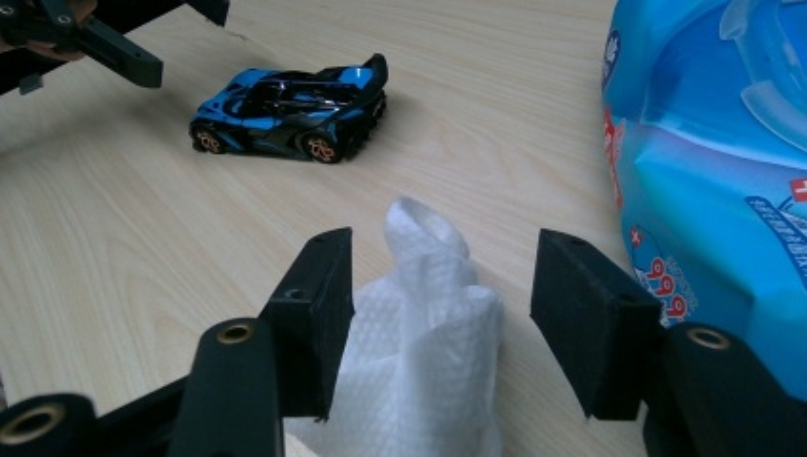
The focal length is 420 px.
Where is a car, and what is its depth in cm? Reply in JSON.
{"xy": [292, 115], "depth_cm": 24.5}
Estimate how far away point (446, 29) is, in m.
0.330
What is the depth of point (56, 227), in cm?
26.7
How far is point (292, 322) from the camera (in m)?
0.070
